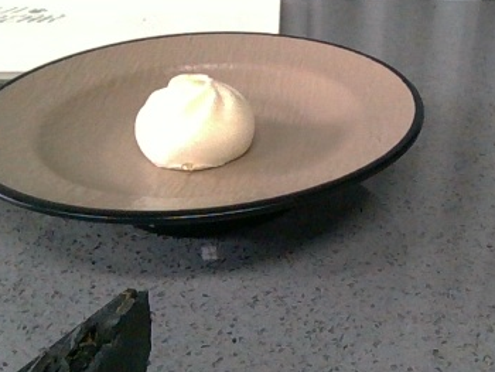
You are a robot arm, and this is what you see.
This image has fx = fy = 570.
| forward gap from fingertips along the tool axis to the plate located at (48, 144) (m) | 0.168 |
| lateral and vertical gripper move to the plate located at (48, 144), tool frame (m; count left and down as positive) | (+0.141, +0.051) |
